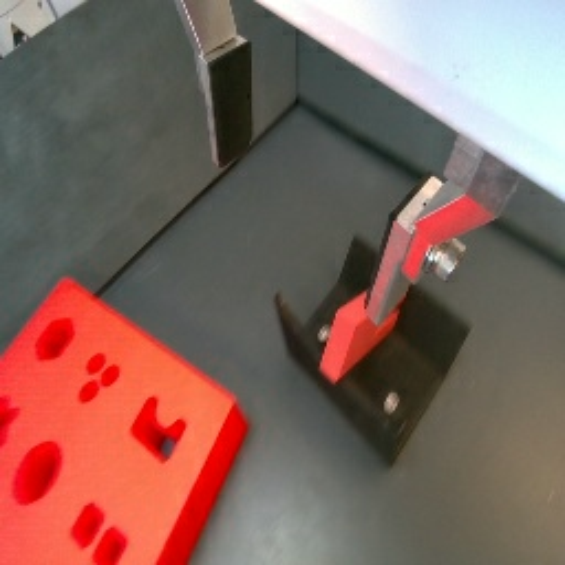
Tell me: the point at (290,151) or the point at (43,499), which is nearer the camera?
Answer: The closer one is the point at (43,499).
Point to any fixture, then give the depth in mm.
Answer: (431,365), 303 mm
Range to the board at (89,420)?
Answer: Looks like 289 mm.
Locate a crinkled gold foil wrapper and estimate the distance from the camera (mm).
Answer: I don't see a crinkled gold foil wrapper.
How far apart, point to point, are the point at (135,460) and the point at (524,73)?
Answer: Estimated: 288 mm.
